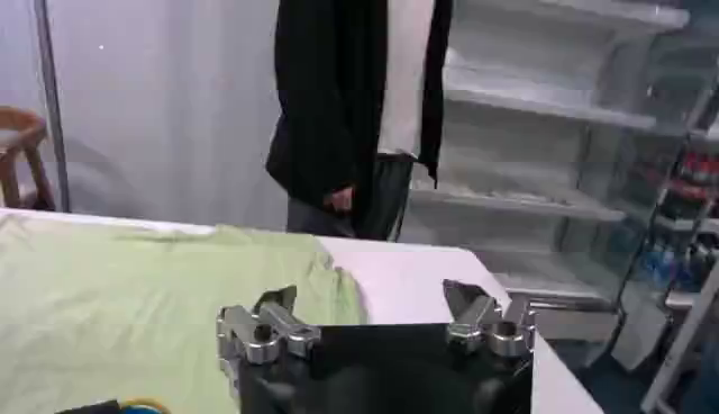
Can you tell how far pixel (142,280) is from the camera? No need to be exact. The depth is 50 centimetres.
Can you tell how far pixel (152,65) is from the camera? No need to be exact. The depth is 171 centimetres.
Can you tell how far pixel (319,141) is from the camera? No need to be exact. The depth is 78 centimetres.
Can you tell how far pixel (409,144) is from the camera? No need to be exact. The depth is 98 centimetres.
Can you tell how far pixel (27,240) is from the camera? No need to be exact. The depth is 54 centimetres.
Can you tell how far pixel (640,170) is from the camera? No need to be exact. The depth is 145 centimetres.
